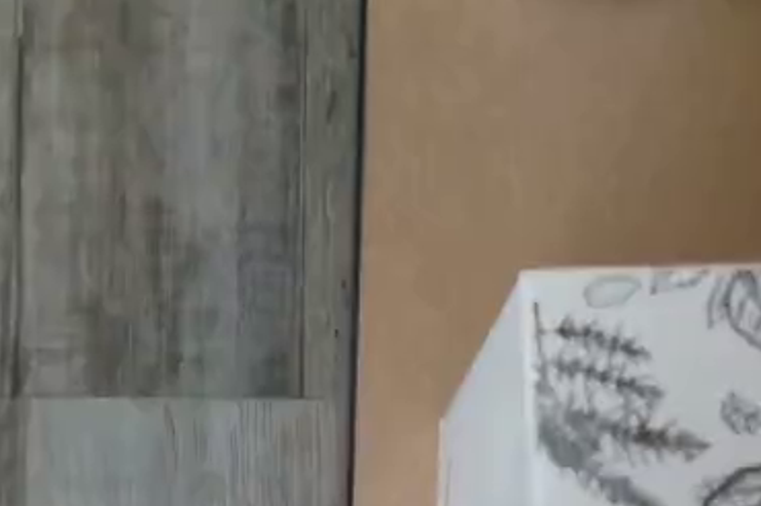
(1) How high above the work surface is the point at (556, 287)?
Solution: 7.1 in
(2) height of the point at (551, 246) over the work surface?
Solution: 0.0 in
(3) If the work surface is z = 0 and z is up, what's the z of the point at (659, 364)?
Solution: 7.2 in
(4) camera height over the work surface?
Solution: 11.9 in
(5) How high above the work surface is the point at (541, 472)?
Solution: 7.1 in
